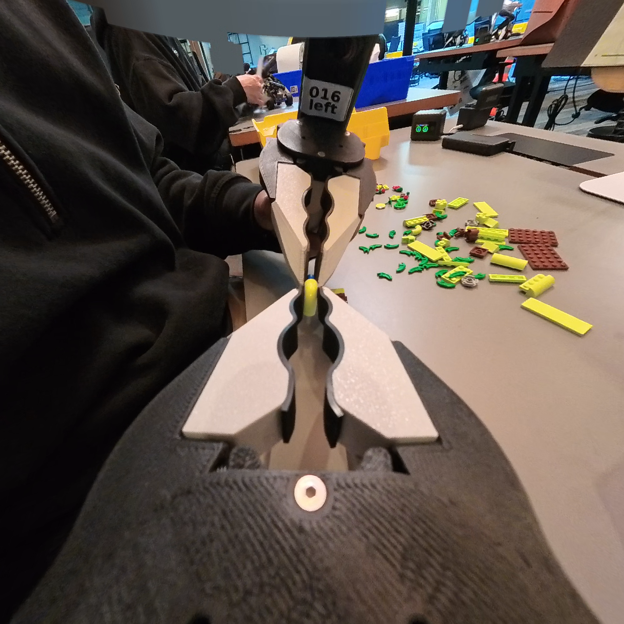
How far into the scene is point (x=141, y=245), counting from the camera? Tell me briefly. Answer: It's roughly 0.225 meters from the lens.
Roughly how far is point (x=141, y=245) from point (x=164, y=240) in the actual scene? Tell me briefly. Answer: Looks like 0.036 meters.
Say which is nearer to the lens: point (x=37, y=344) or point (x=164, y=240). Tell me briefly. Answer: Point (x=37, y=344) is nearer.
